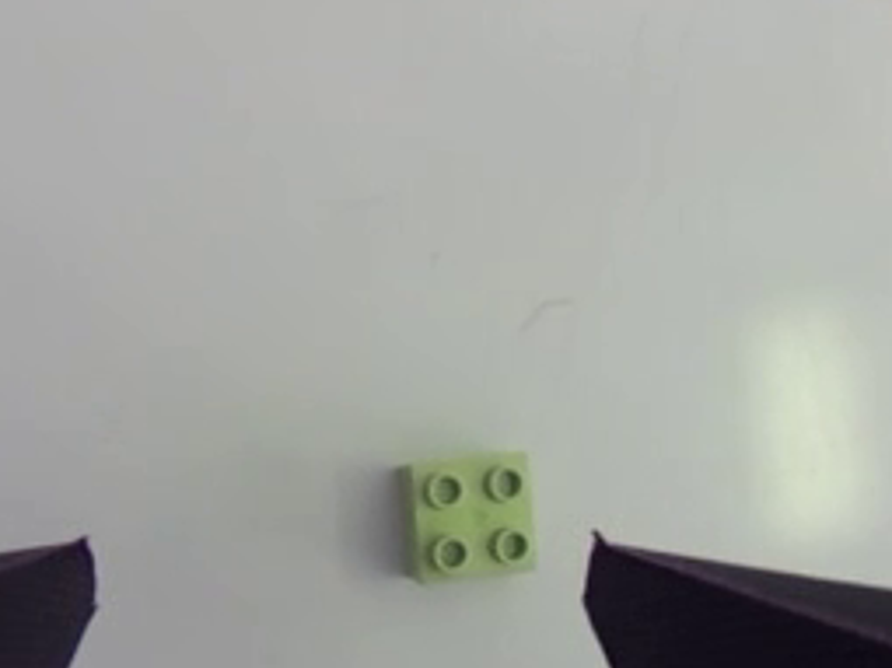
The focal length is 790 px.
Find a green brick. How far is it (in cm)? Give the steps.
Pixel: (477, 487)
Opposite edges: (411, 524), (530, 510)
Apparent size = sqrt((530 - 411)^2 + (524 - 510)^2) = 120 px
Actual size: about 3.1 cm
Depth = focal length * actual size / apparent size = 790 * 3.1 / 120 = 20.4 cm
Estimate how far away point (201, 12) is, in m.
0.235
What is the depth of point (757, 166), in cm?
24.3
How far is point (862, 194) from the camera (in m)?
0.247
